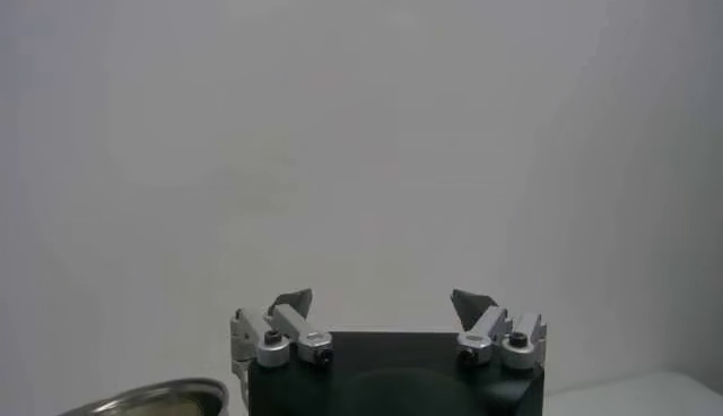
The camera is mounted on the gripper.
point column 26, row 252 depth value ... 65.9cm
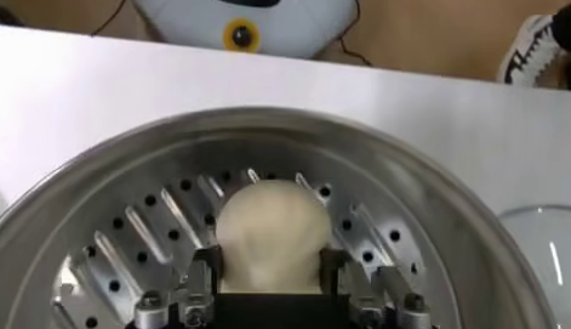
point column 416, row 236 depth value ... 26.0cm
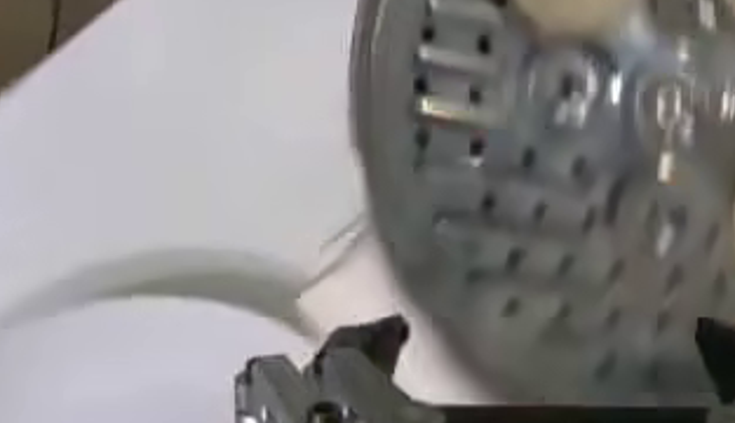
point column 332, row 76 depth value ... 48.5cm
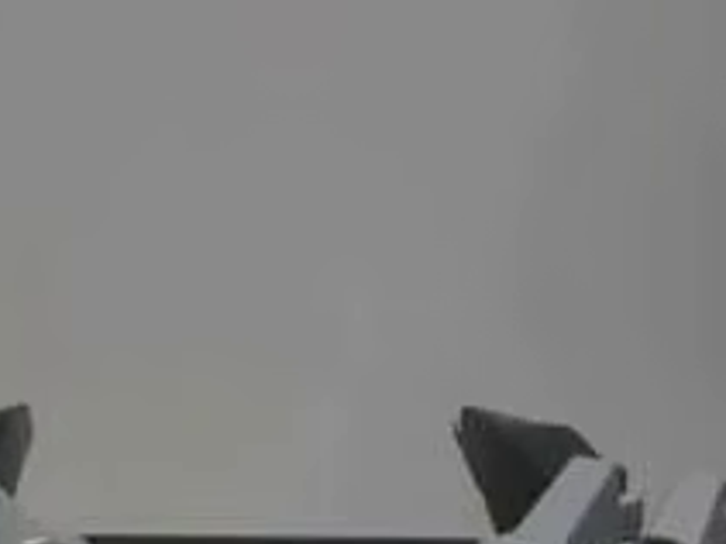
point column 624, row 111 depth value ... 61.5cm
